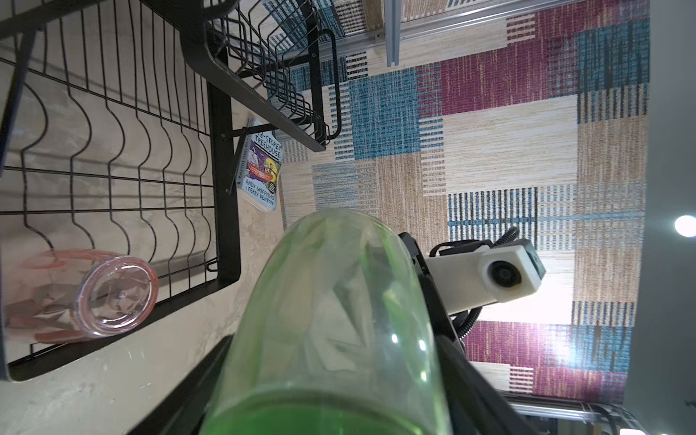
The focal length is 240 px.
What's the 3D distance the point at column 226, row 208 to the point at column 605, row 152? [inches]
Looks like 34.8 inches.
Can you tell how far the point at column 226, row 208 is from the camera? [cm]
It's roughly 45.2 centimeters from the lens.
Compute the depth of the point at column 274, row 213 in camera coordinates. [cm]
Roughly 72.8 centimeters.
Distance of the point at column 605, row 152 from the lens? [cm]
I'd say 59.5 centimeters.
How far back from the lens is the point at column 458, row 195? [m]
Maybe 0.691 meters.
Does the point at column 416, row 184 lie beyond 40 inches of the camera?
no
